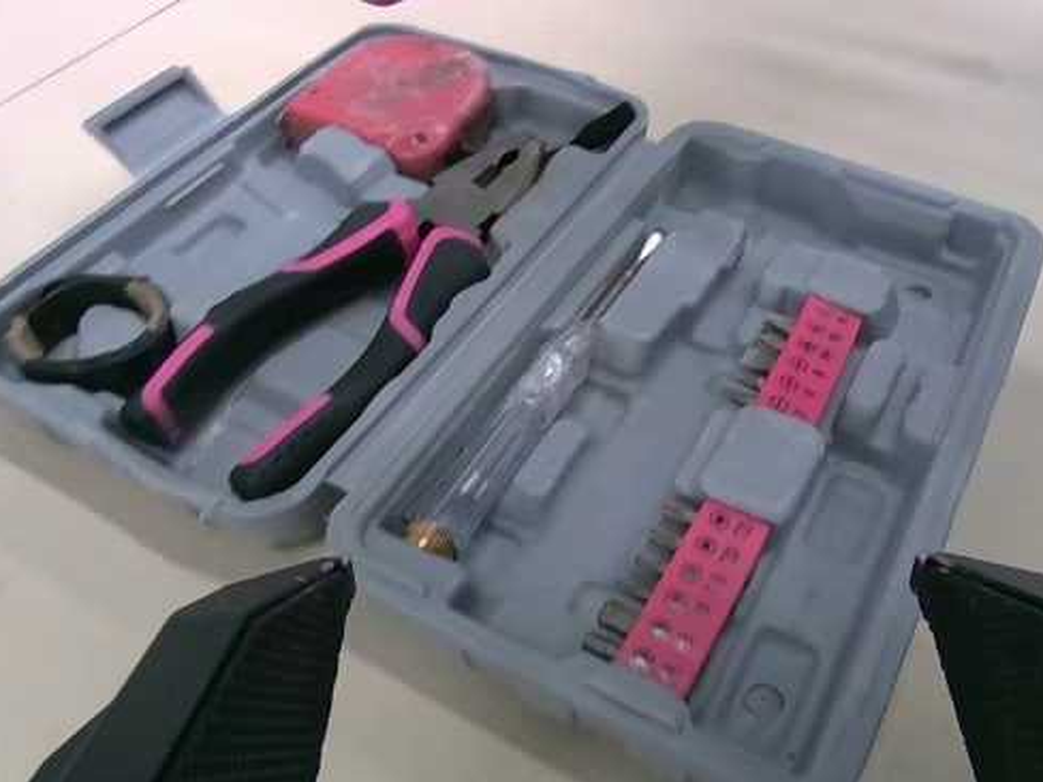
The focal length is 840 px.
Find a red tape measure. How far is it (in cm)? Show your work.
Location: (394, 99)
Opposite edges: (320, 78), (483, 123)
Span in pixels = sqrt((483 - 320)^2 + (123 - 78)^2) = 169 px
Actual span ≈ 5.8 cm
Distance from the camera = focal length * actual span / span in pixels = 840 * 5.8 / 169 = 28.8 cm
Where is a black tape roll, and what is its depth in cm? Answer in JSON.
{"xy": [88, 332], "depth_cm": 22.6}
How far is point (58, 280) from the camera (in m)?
0.229
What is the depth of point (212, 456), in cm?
20.9
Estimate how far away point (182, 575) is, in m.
0.193
